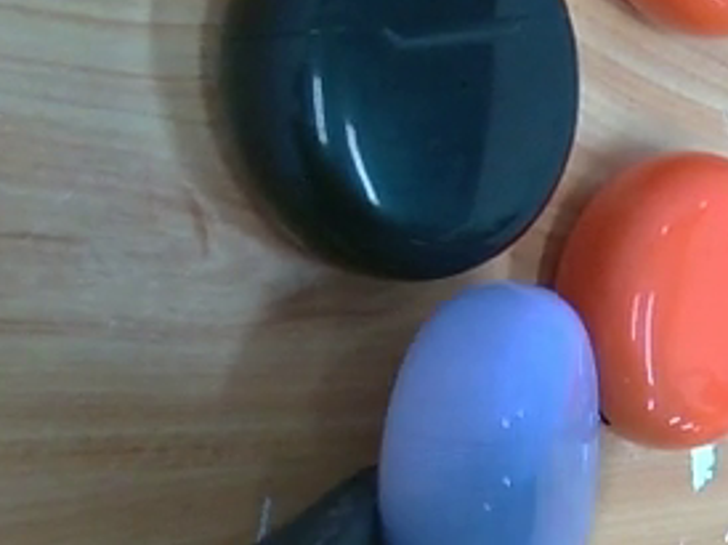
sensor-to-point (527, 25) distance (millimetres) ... 133
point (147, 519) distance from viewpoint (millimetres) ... 134
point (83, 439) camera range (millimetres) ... 129
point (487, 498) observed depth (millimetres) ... 121
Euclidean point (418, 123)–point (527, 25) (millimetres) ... 21
